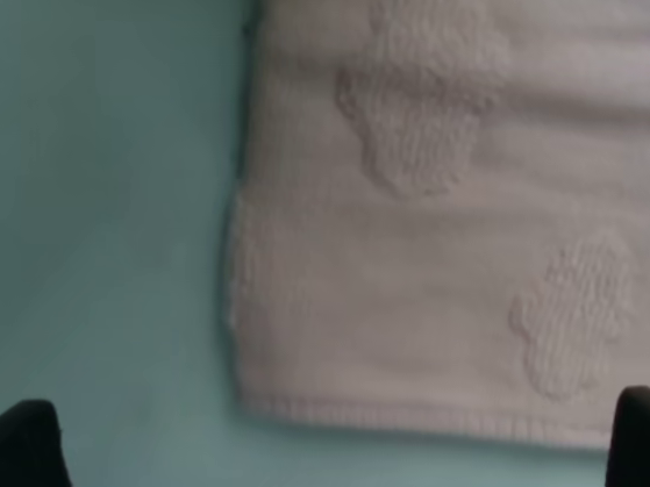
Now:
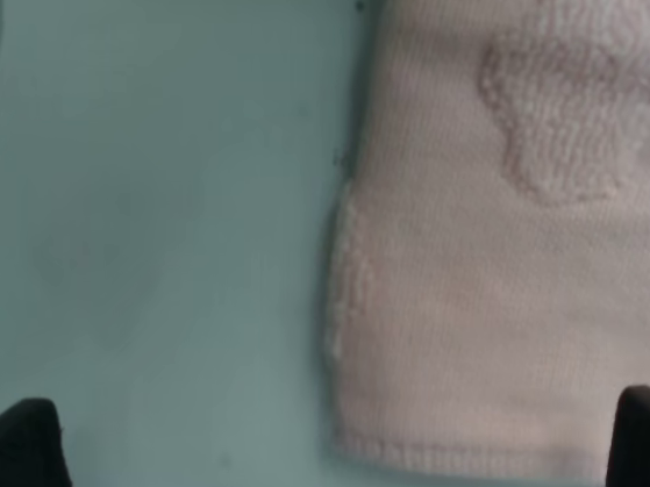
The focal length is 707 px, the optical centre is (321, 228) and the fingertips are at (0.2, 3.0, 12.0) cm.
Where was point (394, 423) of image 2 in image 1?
[282, 382]
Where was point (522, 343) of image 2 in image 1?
[388, 312]
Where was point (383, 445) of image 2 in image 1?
[273, 401]
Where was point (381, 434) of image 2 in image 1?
[272, 391]
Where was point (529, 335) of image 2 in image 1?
[393, 306]
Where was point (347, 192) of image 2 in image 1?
[236, 187]
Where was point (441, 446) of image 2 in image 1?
[321, 400]
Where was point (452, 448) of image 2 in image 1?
[331, 401]
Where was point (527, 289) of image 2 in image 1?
[389, 268]
